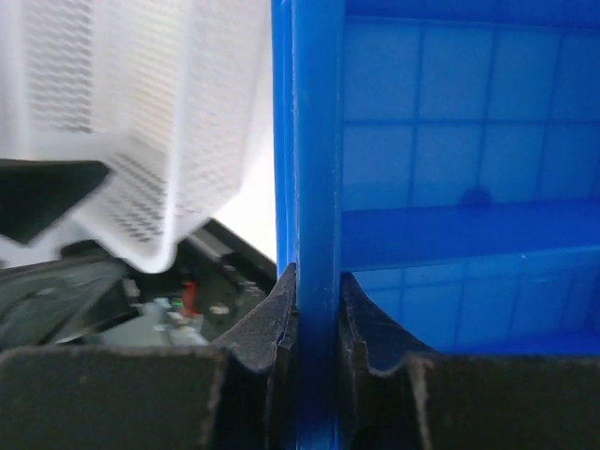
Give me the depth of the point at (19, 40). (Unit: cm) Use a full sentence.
In this image, the depth of the point at (19, 40) is roughly 40.9 cm.
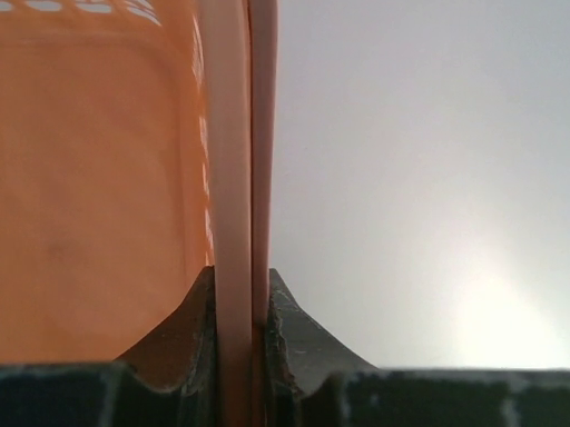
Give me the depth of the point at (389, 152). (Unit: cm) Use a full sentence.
In this image, the depth of the point at (389, 152) is roughly 45.5 cm.
